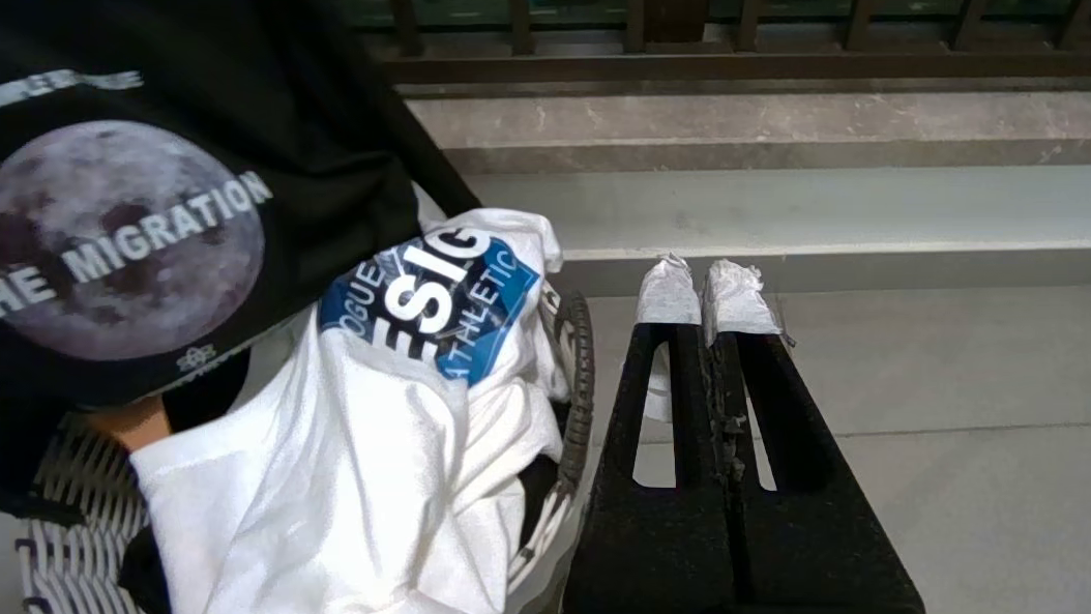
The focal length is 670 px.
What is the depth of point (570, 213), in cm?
88.1
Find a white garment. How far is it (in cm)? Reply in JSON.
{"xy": [336, 498], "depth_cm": 36.6}
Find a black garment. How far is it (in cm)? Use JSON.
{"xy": [204, 146], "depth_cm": 40.2}
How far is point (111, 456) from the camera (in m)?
0.506
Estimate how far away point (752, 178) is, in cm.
85.5
